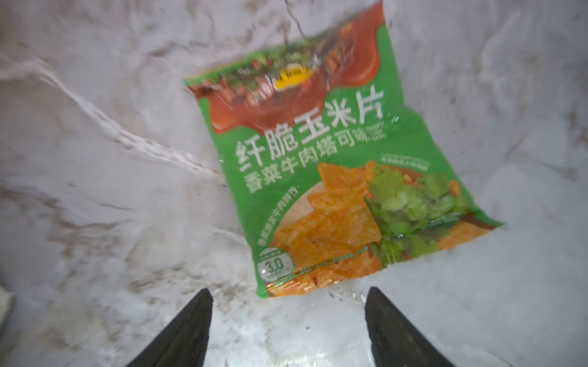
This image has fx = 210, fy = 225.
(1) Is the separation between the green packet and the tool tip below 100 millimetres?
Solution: yes
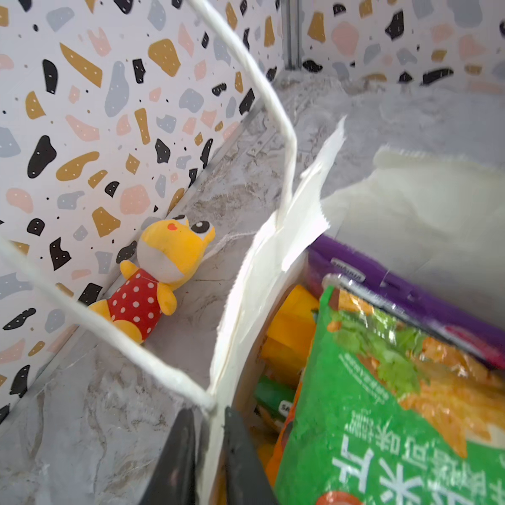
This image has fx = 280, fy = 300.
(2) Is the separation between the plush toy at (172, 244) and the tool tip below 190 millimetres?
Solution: no
